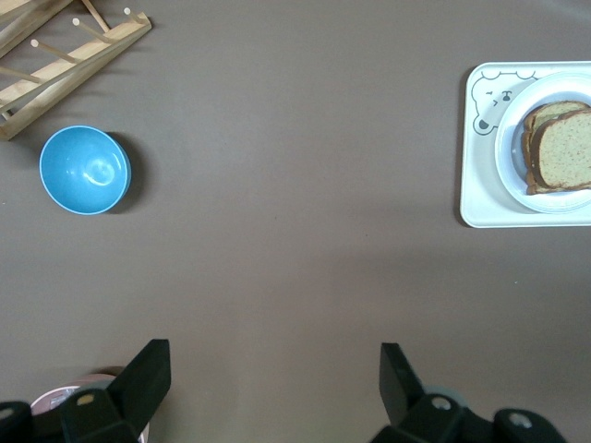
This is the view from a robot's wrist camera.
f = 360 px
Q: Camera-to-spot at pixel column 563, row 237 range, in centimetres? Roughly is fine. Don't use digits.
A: Sixty-two centimetres
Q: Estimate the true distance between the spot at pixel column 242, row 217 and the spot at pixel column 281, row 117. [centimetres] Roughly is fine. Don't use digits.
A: Eighteen centimetres
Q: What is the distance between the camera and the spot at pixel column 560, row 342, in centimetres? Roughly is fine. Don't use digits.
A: Sixty-four centimetres
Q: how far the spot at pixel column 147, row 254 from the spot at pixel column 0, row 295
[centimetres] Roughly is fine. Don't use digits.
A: Twenty-seven centimetres
